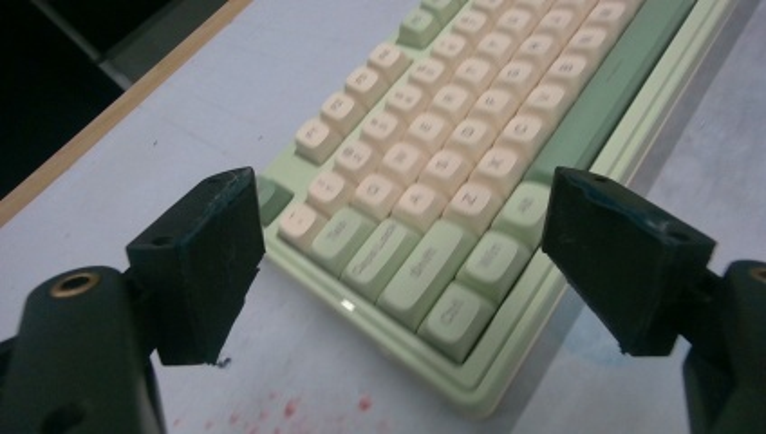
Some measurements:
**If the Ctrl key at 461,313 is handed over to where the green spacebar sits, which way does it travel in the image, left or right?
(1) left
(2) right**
2

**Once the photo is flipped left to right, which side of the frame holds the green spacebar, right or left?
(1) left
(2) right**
1

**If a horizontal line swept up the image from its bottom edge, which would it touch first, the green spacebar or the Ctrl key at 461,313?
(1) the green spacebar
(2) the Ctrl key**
2

